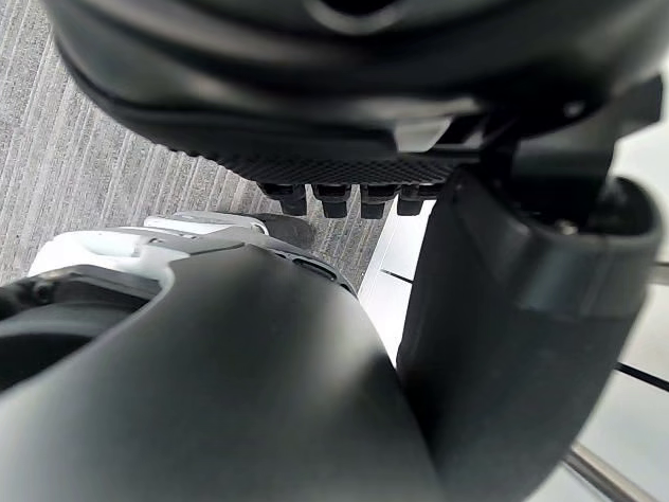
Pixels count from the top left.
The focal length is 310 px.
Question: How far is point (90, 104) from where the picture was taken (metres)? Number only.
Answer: 0.551

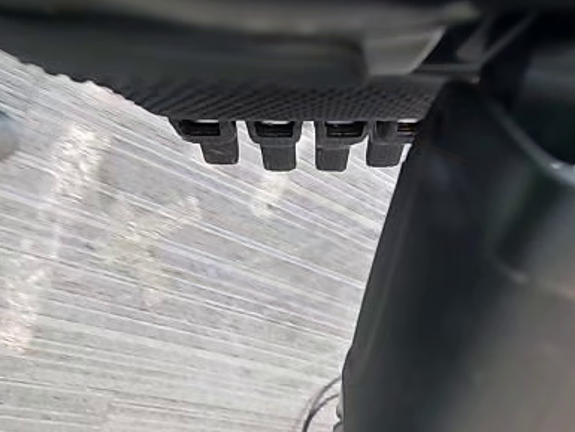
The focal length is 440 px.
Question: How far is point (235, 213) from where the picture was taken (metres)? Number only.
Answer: 0.689

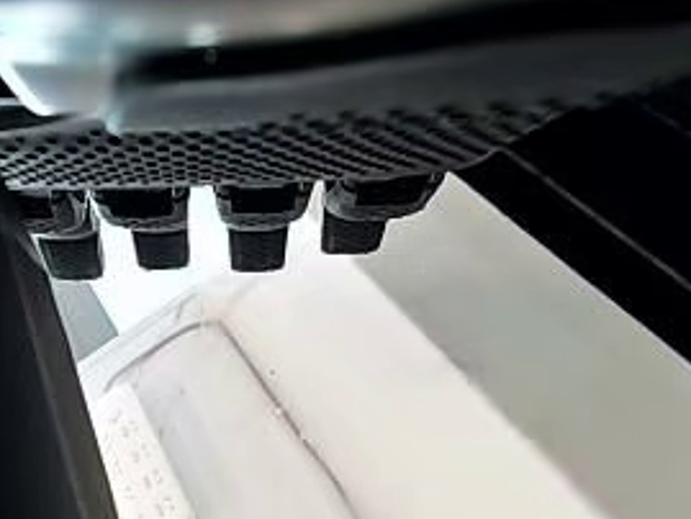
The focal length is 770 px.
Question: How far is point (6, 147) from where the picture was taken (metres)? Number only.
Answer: 0.082

